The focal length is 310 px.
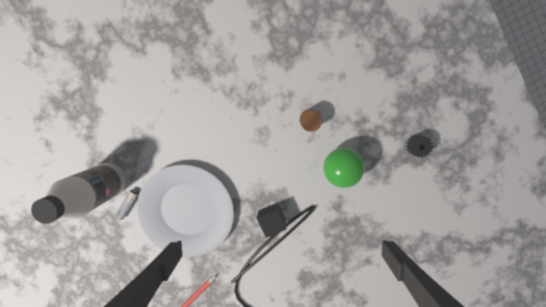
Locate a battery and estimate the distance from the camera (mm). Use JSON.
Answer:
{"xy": [126, 204], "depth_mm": 476}

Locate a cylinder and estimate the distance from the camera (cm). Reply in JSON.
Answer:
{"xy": [310, 120], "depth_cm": 42.9}

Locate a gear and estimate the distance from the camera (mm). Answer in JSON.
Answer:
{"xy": [419, 146], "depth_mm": 437}

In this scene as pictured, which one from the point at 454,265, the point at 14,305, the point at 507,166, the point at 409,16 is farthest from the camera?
the point at 14,305

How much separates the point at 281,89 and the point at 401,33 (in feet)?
0.595

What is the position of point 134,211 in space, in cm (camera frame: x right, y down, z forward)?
(-21.9, 9.2, 49.3)

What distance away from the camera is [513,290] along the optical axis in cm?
49.5

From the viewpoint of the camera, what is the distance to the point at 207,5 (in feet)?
1.417

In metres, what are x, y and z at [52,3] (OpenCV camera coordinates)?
(-0.310, -0.210, 0.439)

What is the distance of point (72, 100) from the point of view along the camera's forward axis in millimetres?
463

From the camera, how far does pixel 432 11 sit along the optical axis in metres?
0.423

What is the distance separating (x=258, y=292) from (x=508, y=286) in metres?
0.397

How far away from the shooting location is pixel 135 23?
1.443ft

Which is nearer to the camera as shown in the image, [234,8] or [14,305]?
[234,8]

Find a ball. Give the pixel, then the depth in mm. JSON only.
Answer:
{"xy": [344, 167], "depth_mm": 411}

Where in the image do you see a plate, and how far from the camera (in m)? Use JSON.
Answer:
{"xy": [185, 210], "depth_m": 0.485}

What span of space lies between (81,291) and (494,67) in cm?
72.5

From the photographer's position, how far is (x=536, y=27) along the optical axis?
1.018 m

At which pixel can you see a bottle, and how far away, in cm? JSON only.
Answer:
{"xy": [79, 194], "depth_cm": 38.4}

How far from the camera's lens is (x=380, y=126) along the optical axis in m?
0.455

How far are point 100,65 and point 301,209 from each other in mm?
365

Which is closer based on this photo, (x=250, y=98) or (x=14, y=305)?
(x=250, y=98)

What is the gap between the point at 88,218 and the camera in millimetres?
498
